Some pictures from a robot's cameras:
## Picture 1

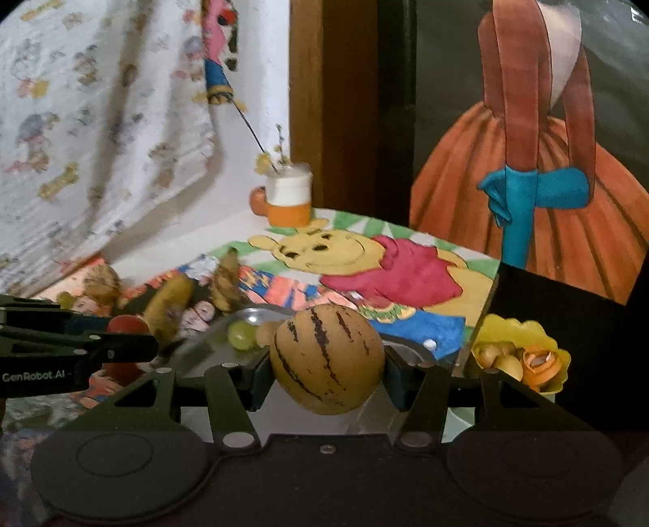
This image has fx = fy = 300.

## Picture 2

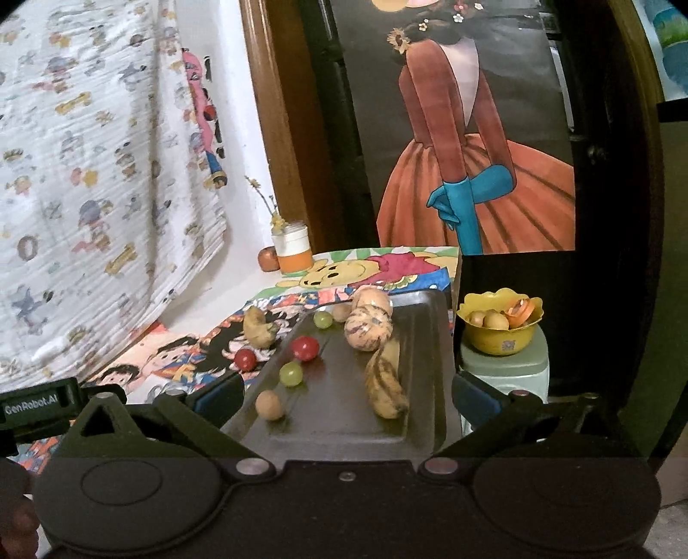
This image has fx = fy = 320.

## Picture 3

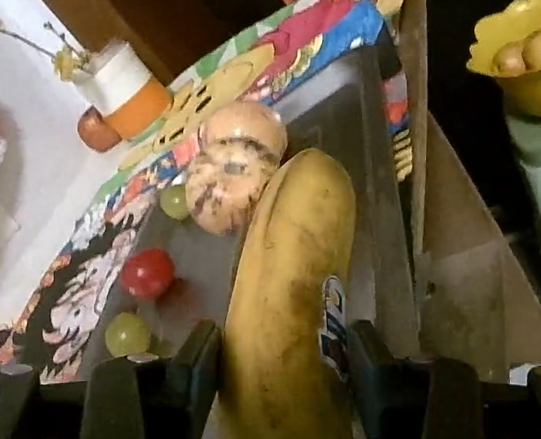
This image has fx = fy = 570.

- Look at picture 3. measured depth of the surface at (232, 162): 293 mm
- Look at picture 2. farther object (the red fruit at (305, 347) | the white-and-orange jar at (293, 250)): the white-and-orange jar
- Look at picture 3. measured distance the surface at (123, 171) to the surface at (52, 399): 544 mm
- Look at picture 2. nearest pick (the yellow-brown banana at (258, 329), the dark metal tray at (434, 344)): the dark metal tray
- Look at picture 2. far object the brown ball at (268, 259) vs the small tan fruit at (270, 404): the brown ball
